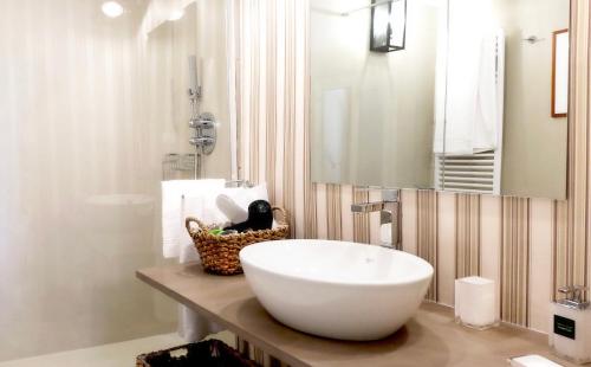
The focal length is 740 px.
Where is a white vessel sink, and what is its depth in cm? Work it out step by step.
Position in the image: (337, 285)
Endpoints: (245, 274), (422, 297)
Apparent span = sqrt((422 - 245)^2 + (297 - 274)^2) = 178 px
True span: about 41.4 cm
Depth = focal length * true span / apparent span = 740 * 41.4 / 178 = 172.1 cm
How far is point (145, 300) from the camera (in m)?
3.39
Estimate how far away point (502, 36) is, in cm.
187.7
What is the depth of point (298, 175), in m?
2.60
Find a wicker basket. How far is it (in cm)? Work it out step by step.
Position in the image: (231, 244)
Endpoints: (199, 251), (288, 230)
Apparent span = sqrt((288 - 199)^2 + (251 - 230)^2) = 91 px
True span: about 28.8 cm
Depth = focal length * true span / apparent span = 740 * 28.8 / 91 = 234.2 cm
